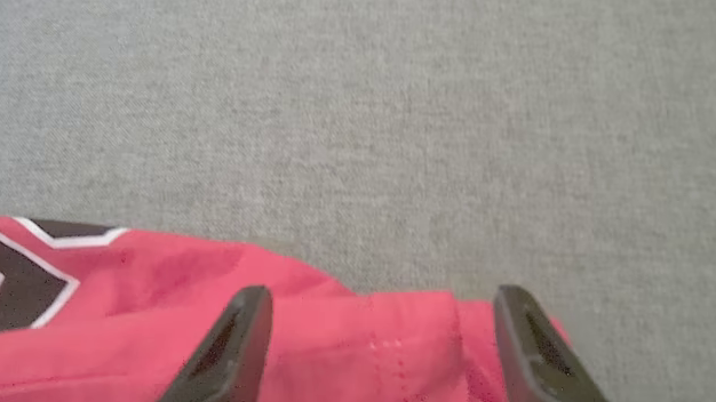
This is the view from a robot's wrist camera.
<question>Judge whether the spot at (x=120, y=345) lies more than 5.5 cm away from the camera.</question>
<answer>yep</answer>
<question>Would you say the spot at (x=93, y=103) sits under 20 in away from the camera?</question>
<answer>yep</answer>
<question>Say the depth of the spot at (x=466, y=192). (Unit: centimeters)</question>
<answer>The spot at (x=466, y=192) appears at a camera distance of 18.1 cm.</answer>
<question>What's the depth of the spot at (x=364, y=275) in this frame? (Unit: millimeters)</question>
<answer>The distance from the camera to the spot at (x=364, y=275) is 171 mm.</answer>
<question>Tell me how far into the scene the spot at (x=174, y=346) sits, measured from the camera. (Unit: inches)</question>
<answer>The spot at (x=174, y=346) has a depth from the camera of 5.1 in.</answer>
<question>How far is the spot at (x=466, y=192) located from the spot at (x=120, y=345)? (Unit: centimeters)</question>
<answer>The segment joining the spot at (x=466, y=192) and the spot at (x=120, y=345) has a length of 10.9 cm.</answer>
